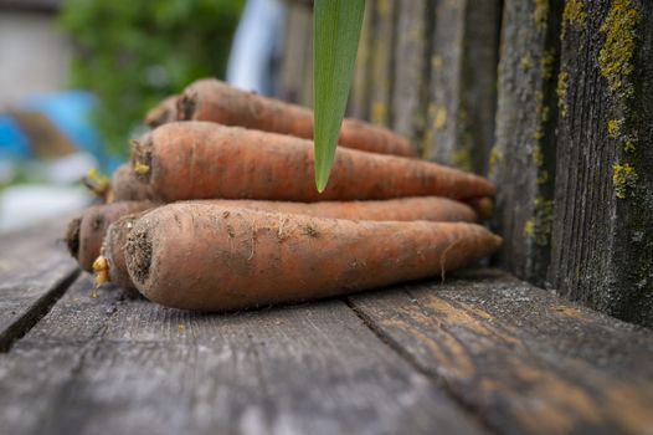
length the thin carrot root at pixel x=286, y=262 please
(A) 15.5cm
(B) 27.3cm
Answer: A
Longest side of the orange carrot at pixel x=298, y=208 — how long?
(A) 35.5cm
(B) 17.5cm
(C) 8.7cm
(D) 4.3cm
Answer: B
